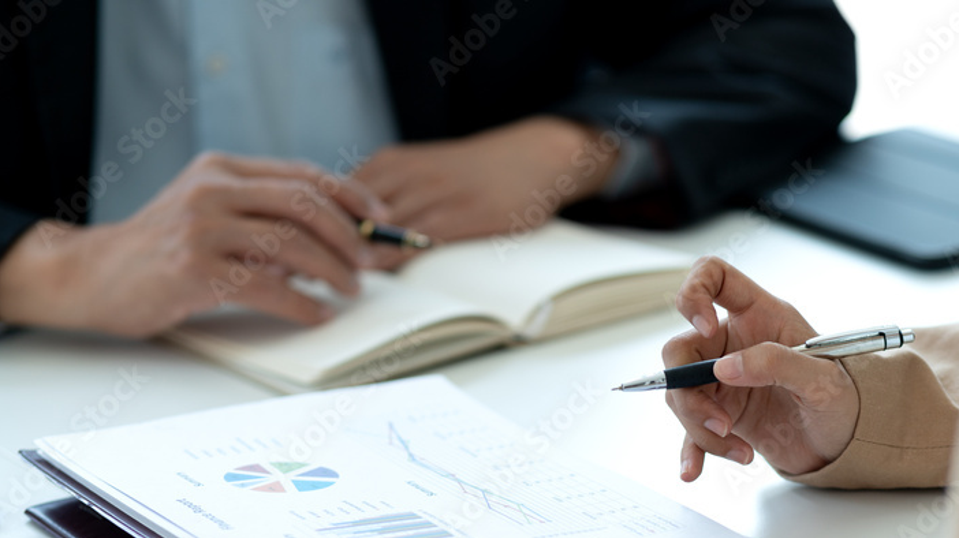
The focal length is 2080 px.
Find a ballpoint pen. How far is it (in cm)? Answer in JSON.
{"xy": [809, 348], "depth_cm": 94.8}
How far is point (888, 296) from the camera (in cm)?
122.2
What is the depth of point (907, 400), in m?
0.96
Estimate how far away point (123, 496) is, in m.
0.88
